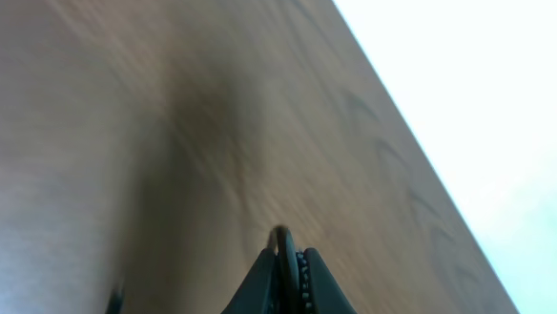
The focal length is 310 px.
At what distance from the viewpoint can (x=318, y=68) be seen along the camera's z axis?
43.6cm

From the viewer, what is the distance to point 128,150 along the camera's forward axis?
0.907 feet

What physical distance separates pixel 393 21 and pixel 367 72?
0.08 metres

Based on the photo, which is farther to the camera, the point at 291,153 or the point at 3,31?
the point at 291,153

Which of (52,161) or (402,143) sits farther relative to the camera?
(402,143)

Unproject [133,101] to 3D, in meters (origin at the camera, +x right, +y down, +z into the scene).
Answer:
(-0.132, -0.050, 0.286)

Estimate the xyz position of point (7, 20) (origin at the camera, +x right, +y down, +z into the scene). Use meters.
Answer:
(-0.207, -0.104, 0.243)

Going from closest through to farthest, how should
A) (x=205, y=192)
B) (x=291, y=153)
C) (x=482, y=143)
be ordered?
(x=205, y=192)
(x=291, y=153)
(x=482, y=143)

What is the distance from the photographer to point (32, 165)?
0.24 meters

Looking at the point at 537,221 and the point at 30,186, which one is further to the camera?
the point at 537,221

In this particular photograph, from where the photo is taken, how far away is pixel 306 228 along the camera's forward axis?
0.38 metres

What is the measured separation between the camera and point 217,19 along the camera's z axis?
35.3cm

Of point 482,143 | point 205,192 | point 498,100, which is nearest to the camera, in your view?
point 205,192

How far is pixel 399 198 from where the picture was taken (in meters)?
0.49

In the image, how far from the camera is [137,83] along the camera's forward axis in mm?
291

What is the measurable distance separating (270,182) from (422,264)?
1.066 ft

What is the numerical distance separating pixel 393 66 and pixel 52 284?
498mm

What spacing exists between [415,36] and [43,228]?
48.6cm

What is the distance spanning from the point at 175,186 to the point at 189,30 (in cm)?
16.6

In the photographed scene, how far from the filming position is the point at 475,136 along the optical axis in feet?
1.59

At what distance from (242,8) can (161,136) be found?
0.630ft

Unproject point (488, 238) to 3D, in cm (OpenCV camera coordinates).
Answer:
(42.2, 16.3, 60.2)

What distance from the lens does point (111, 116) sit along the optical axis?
0.27m
